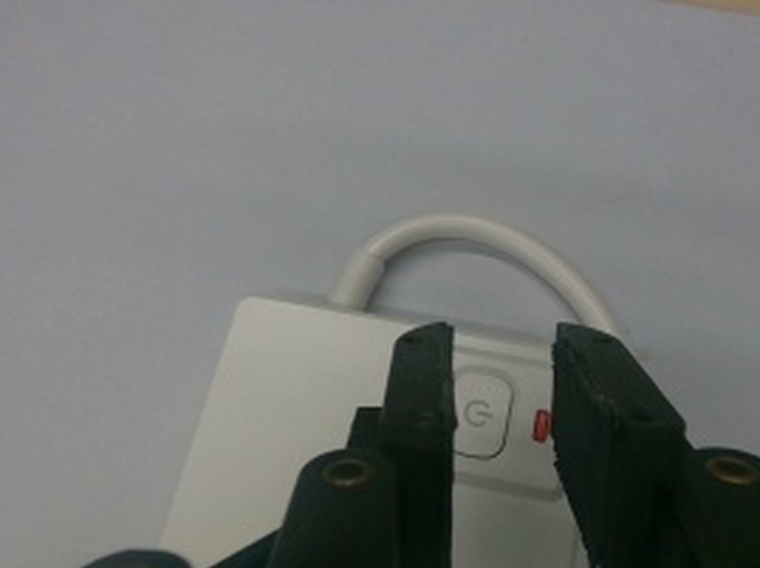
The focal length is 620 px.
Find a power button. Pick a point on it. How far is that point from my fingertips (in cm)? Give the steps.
Where the fingertips would meet: pixel (496, 374), depth ≈ 11.2 cm
Power button: pixel (481, 388), depth ≈ 13.4 cm
Forward = object depth − fingertip depth = 13.4 − 11.2 = 2.2 cm
Right of the fingertips ≈ -0.2 cm
Down from the fingertips ≈ 0.4 cm
Straight-line distance = √(forward² + right² + down²) = √(2.2² + (-0.2)² + 0.4²) = 2.2 cm
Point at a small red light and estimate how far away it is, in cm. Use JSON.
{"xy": [538, 436], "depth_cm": 13.0}
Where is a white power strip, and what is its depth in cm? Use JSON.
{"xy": [306, 360], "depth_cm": 13.9}
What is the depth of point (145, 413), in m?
0.16
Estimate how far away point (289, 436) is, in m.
0.13
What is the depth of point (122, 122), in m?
0.19
